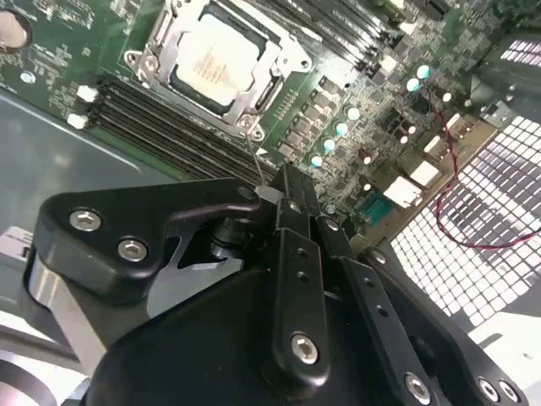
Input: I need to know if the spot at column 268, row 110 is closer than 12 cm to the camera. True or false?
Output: False.
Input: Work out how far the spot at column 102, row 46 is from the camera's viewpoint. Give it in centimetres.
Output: 20.9 cm.
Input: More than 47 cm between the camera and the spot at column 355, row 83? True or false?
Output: False.
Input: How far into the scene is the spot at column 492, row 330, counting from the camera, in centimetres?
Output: 15.4 cm.
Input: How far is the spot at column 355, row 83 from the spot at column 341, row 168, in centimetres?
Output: 6.3 cm.
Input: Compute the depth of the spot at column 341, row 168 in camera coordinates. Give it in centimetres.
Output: 25.6 cm.
